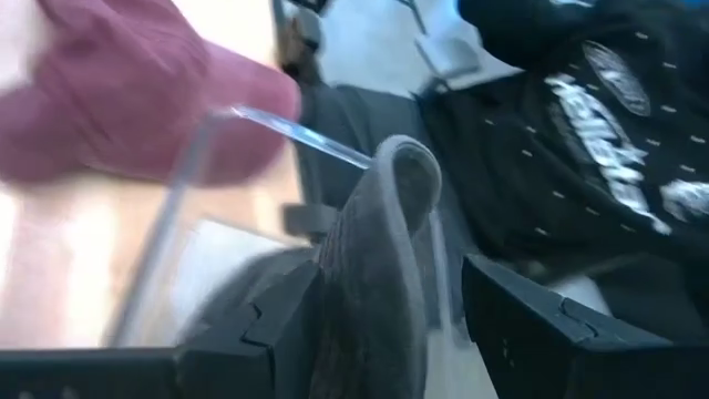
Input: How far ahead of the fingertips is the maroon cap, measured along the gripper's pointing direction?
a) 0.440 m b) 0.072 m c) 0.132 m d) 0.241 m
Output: c
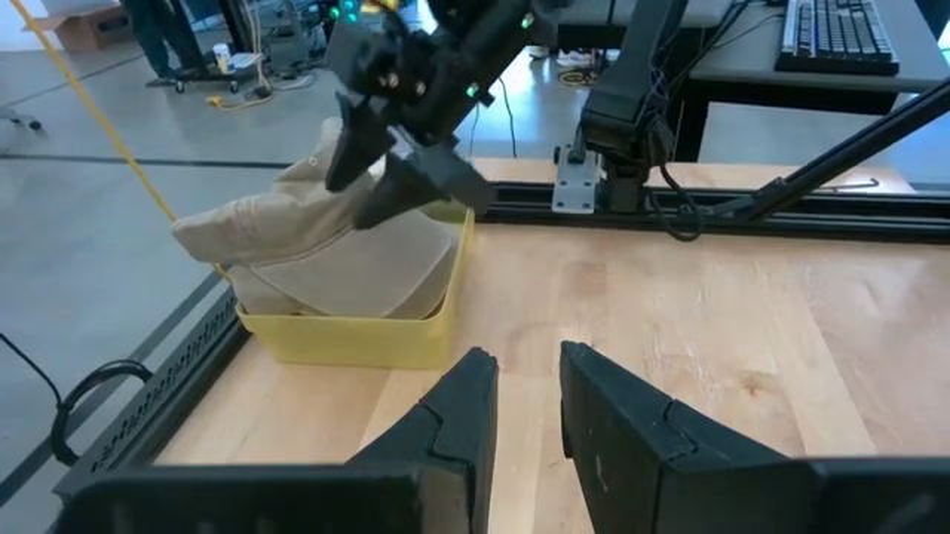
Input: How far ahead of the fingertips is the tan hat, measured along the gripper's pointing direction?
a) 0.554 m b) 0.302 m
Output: b
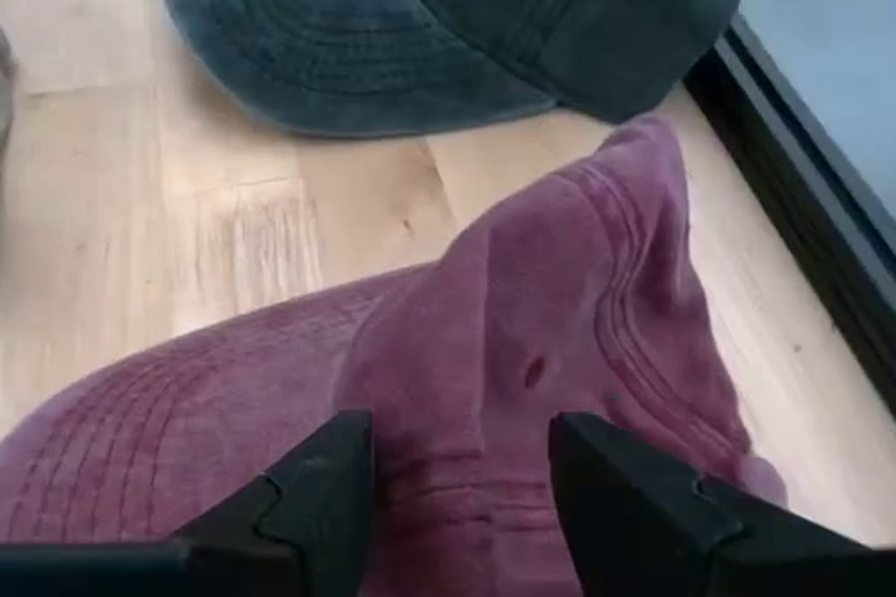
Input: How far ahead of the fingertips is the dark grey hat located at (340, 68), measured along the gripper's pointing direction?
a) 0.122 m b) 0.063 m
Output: a
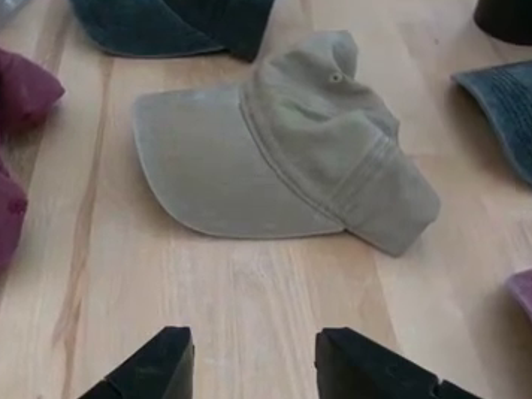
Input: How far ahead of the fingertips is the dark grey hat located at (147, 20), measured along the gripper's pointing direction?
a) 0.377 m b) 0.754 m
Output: a
